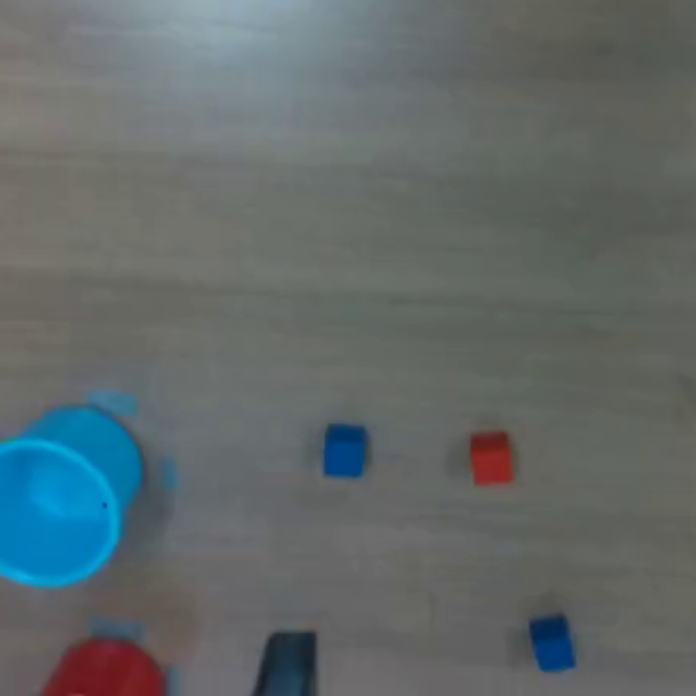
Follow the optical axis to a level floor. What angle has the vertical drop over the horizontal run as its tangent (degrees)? 70
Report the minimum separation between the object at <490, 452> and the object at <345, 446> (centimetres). 7
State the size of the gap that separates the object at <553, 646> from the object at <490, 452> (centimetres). 12
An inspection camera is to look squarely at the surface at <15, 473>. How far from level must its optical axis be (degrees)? 12
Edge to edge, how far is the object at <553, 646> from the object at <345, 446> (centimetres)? 17
